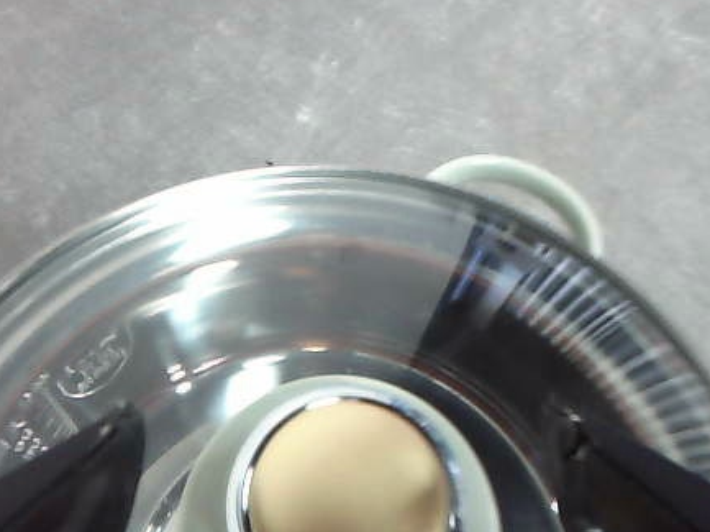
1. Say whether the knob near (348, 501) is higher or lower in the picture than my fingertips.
lower
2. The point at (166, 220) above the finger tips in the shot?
yes
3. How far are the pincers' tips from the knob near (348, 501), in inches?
around 0.6 in
